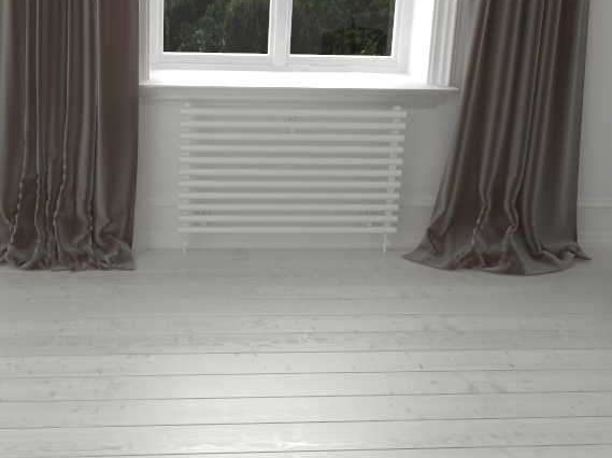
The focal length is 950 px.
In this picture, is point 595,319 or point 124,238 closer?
point 595,319

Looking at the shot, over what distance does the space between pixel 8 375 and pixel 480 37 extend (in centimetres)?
212

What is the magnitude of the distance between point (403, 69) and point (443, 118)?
37 centimetres

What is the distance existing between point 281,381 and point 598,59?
6.67 ft

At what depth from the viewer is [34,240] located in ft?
11.8

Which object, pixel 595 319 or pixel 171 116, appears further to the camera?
pixel 171 116

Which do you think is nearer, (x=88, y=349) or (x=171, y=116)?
(x=88, y=349)

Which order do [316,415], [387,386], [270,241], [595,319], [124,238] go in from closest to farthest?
[316,415] → [387,386] → [595,319] → [124,238] → [270,241]

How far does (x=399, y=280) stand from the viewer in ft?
12.0

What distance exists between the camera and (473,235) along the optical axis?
3833mm

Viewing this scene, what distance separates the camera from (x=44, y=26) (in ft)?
11.1

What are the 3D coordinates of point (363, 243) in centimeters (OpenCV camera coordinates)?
(23, 6, 399)

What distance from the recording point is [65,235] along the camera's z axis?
3.60 meters

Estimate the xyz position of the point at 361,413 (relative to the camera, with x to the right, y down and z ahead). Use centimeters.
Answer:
(15, 51, 265)

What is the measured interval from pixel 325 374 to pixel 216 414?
16.2 inches

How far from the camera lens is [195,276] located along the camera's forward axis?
3561mm

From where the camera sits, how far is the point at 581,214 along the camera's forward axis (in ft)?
13.6

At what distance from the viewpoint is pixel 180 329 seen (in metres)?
3.10

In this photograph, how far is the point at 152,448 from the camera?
7.87 ft

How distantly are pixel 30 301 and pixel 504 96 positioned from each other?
1.94m

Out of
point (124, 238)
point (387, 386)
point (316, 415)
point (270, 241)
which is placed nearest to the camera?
point (316, 415)

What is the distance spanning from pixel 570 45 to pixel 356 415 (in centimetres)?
187

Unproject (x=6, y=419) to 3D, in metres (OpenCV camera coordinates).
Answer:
(-0.79, 0.51, 2.48)
